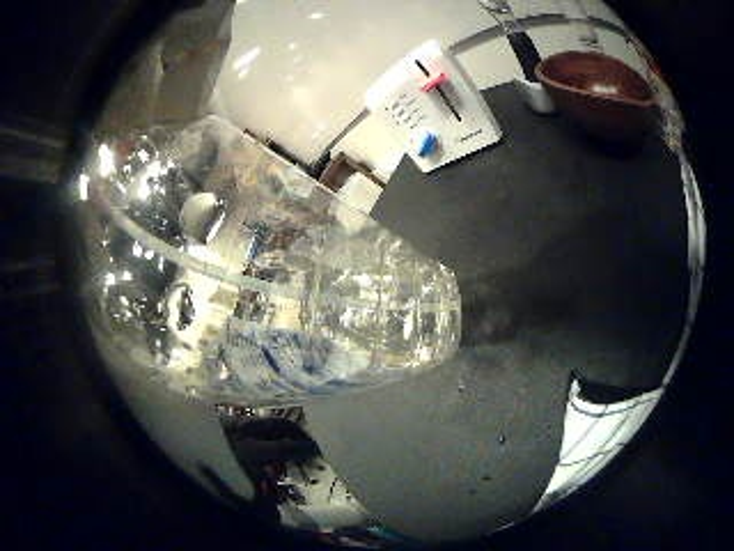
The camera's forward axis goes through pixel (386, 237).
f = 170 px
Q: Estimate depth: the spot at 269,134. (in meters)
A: approximately 1.201 meters
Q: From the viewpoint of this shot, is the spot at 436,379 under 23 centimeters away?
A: yes
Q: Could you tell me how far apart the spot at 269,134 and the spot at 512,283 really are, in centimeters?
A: approximately 186.5 centimeters
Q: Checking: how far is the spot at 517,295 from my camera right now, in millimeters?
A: approximately 133 millimeters
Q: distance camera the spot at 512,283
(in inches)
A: approximately 5.6 inches
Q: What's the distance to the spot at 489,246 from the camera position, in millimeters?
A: approximately 178 millimeters
